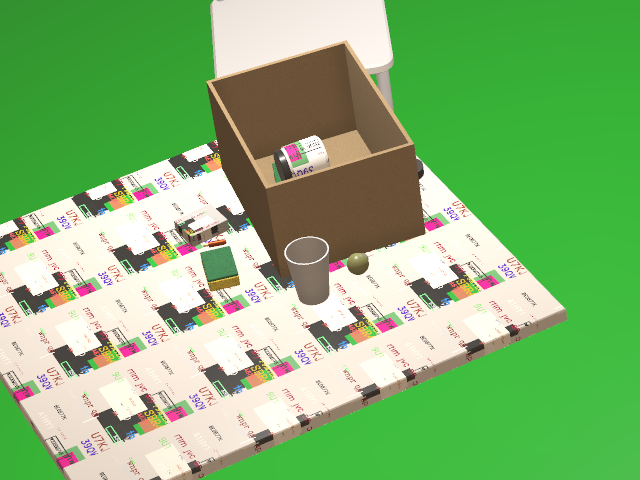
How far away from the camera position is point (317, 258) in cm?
515.2

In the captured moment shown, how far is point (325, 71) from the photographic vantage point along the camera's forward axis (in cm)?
546.6

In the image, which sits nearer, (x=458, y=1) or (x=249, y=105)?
(x=249, y=105)

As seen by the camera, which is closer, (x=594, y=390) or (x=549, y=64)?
(x=594, y=390)

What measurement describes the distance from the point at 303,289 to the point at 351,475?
1.07 m

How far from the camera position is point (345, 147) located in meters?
5.53

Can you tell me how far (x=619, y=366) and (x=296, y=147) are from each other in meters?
1.28

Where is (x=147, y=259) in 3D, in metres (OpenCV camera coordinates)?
(-0.341, 0.039, 5.322)

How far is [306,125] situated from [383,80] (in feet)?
3.57

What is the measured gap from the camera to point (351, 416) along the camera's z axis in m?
6.25

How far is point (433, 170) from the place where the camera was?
695.9 cm

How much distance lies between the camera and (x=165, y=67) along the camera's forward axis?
7.49m

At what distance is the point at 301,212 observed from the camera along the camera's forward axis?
5.15 metres

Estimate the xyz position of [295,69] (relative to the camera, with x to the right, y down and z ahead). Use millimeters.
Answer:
(-50, -345, 5439)

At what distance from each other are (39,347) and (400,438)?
1.27 metres

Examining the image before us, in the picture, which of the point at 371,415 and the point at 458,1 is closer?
the point at 371,415

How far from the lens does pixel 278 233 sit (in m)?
5.16
